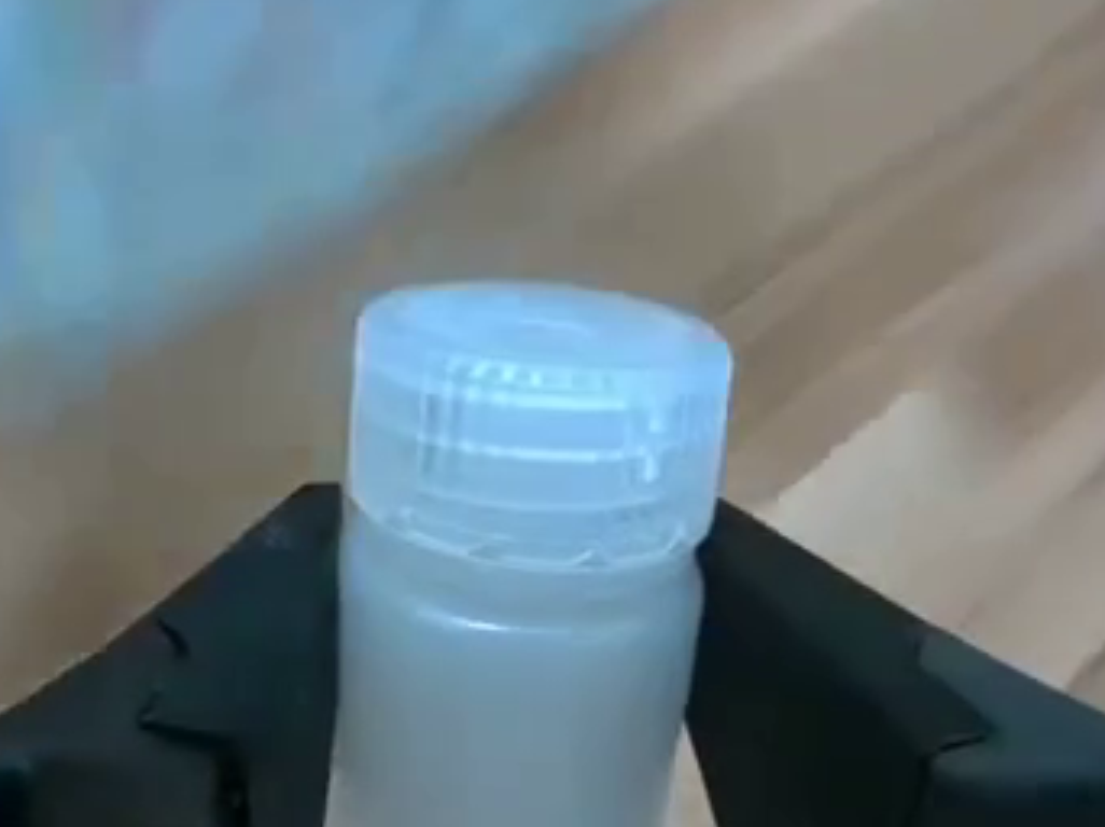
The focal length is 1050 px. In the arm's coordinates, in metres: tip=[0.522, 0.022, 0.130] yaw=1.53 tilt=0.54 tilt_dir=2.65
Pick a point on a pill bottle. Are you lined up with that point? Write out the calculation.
Pill bottle: at (531, 586)
Spot straight below the gripper: (521, 547)
Gap right in the picture ~ -0.008 m
Gap up in the picture ~ -0.002 m
Picture right, in the arm's axes = (cos(yaw), sin(yaw)) = (cos(1.53), sin(1.53)) = (0.041, 0.999)
Picture up, in the arm's axes = (-sin(yaw), cos(yaw)) = (-0.999, 0.041)
Move = gap right * picture right + gap up * picture up = -0.008 * (0.041, 0.999) + (-0.002) * (-0.999, 0.041) = (0.002, -0.008) m
Target = tip + move = (0.522, 0.022) + (0.002, -0.008) = (0.524, 0.014) m
Distance to move = sqrt(0.002**2 + (-0.008)**2) = 0.008 m
Lined up (within 0.02 m)? 0.008 < 0.02, so yes
